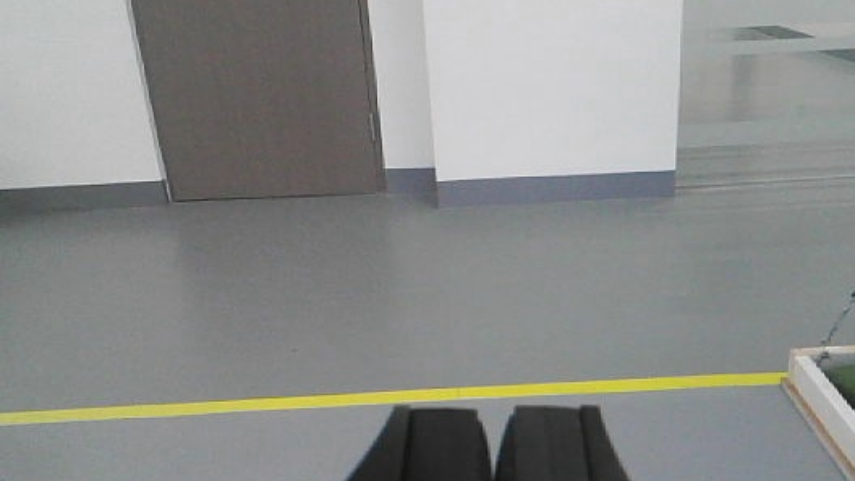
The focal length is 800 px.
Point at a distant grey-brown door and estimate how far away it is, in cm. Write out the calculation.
Pixel: (253, 49)
Edges: (143, 59), (370, 36)
Span in pixels = √((370 − 143)² + (59 − 36)²) = 228 px
True span ≈ 89.6 cm
Distance = focal length × true span / span in pixels = 800 × 89.6 / 228 = 314.4 cm
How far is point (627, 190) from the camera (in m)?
3.188
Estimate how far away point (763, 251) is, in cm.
259.5
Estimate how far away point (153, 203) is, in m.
3.399
